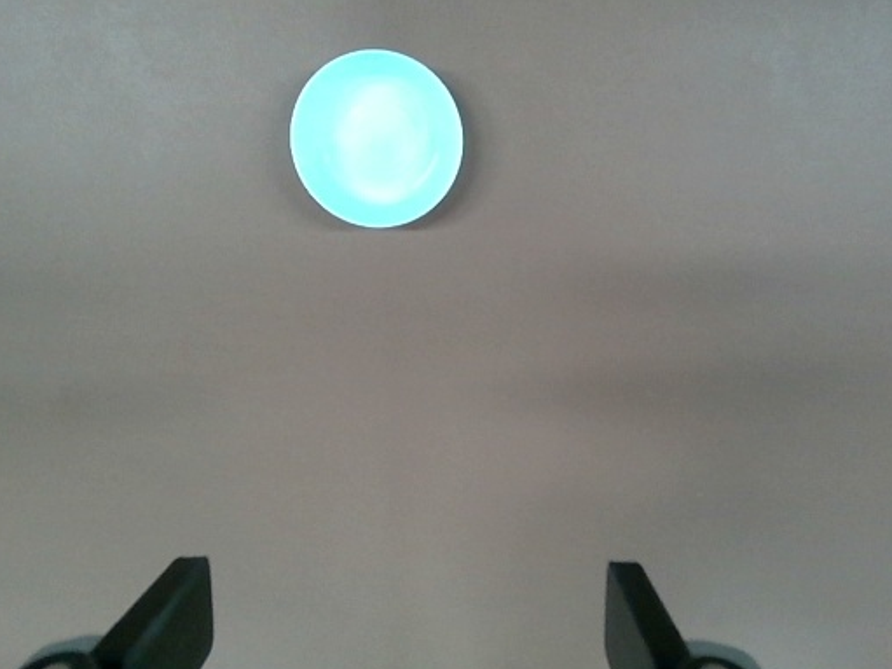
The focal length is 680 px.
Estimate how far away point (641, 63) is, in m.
0.504
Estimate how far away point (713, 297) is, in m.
0.554
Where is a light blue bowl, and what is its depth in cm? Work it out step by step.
Location: (376, 131)
Opposite edges: (376, 49), (376, 227)
Apparent span = 227 - 49 = 178 px
Actual span: about 12.4 cm
Depth = focal length * actual span / apparent span = 680 * 12.4 / 178 = 47.4 cm
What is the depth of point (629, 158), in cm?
52.3
